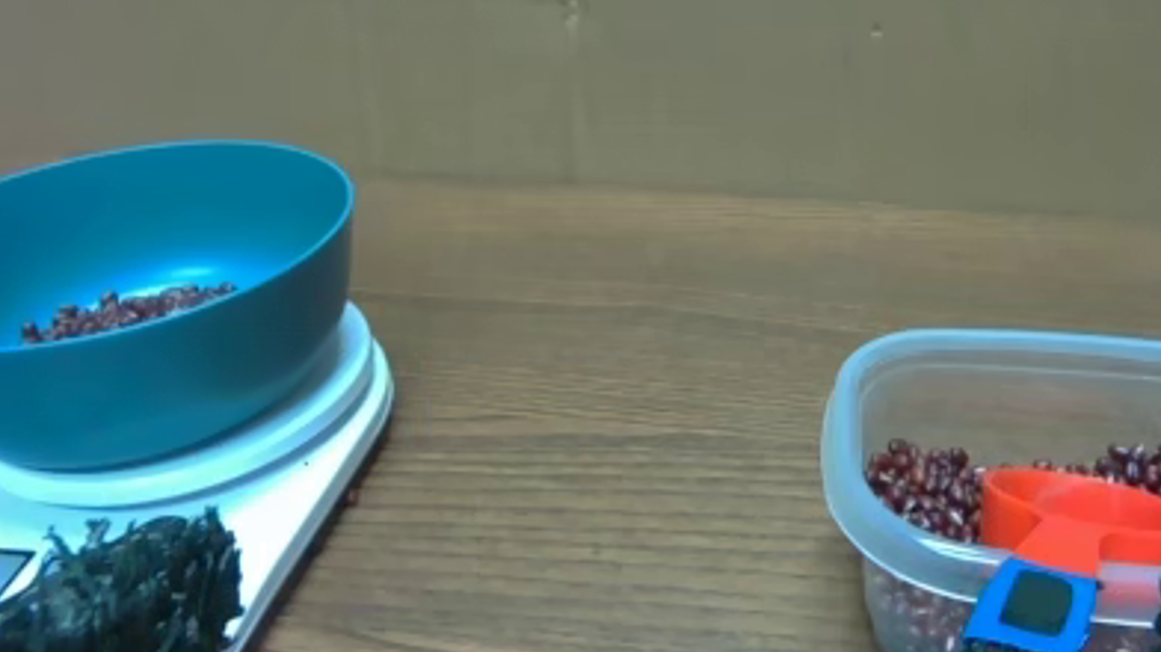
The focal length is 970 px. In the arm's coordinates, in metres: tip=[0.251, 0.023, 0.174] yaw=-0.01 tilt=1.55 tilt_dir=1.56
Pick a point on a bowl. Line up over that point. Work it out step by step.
Bowl: at (140, 220)
Going straight down, the gripper lands: below the picture
Offset right in the picture ≈ -0.254 m
Offset up in the picture ≈ 0.308 m
Picture right, in the arm's axes = (cos(yaw), sin(yaw)) = (cos(-0.01), sin(-0.01)) = (1.000, -0.010)
Picture up, in the arm's axes = (-sin(yaw), cos(yaw)) = (0.010, 1.000)
Move = offset right × picture right + offset up × picture up = -0.254 × (1.000, -0.010) + 0.308 × (0.010, 1.000) = (-0.251, 0.311) m
New position = tip + move = (0.251, 0.023) + (-0.251, 0.311) = (0.000, 0.334) m
Distance to move = √((-0.251)² + 0.311²) = 0.400 m
Lined up before moving (within 0.02 m)? 0.400 ≥ 0.02, so no
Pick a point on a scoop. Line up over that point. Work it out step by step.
Scoop: at (1076, 523)
Going straight down, the gripper lands: below the picture
Offset right in the picture ≈ 0.100 m
Offset up in the picture ≈ 0.128 m
Picture right, in the arm's axes = (cos(yaw), sin(yaw)) = (cos(-0.01), sin(-0.01)) = (1.000, -0.010)
Picture up, in the arm's axes = (-sin(yaw), cos(yaw)) = (0.010, 1.000)
Move = offset right × picture right + offset up × picture up = 0.100 × (1.000, -0.010) + 0.128 × (0.010, 1.000) = (0.101, 0.127) m
New position = tip + move = (0.251, 0.023) + (0.101, 0.127) = (0.352, 0.150) m
Distance to move = √(0.101² + 0.127²) = 0.162 m
Lined up before moving (within 0.02 m)? 0.162 ≥ 0.02, so no
